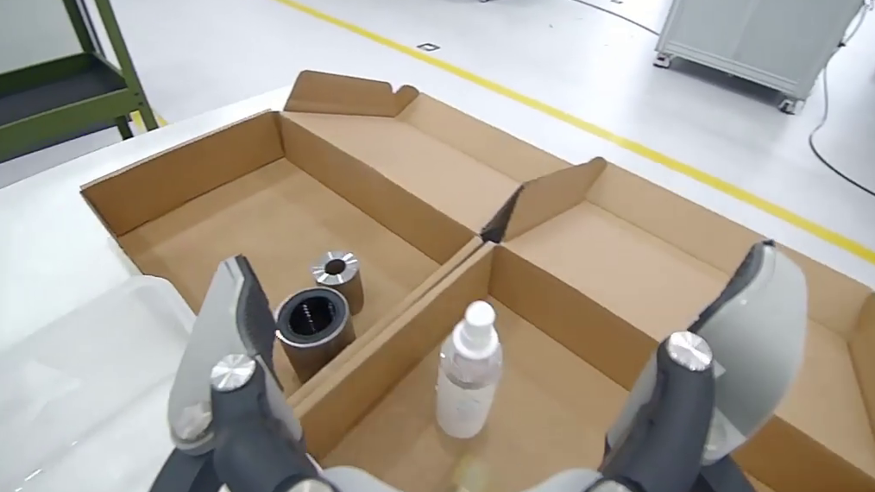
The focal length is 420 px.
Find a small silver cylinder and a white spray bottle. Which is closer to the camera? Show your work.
Small silver cylinder: at (336, 275), depth ≈ 33.5 cm
White spray bottle: at (469, 378), depth ≈ 24.4 cm
Depths: 24.4 < 33.5
Closer: white spray bottle
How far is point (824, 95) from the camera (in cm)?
247.9
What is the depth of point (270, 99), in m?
0.649
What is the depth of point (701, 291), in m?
0.389
